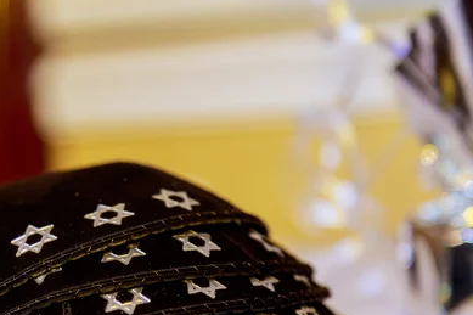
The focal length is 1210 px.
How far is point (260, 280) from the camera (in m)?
0.362
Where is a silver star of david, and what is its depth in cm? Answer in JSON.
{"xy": [173, 200], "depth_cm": 37.6}
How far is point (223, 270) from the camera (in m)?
0.355
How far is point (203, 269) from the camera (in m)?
0.352
